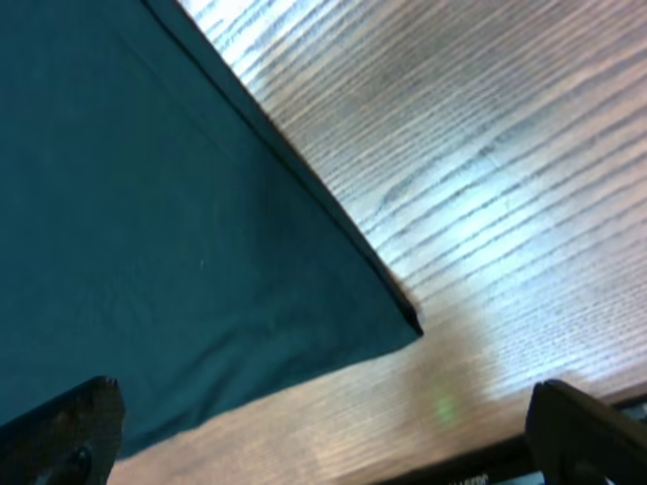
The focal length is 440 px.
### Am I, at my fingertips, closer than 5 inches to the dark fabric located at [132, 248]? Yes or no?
no

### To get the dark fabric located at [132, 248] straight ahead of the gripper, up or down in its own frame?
down

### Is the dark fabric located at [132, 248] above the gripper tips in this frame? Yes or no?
yes

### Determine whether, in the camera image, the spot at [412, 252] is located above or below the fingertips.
above

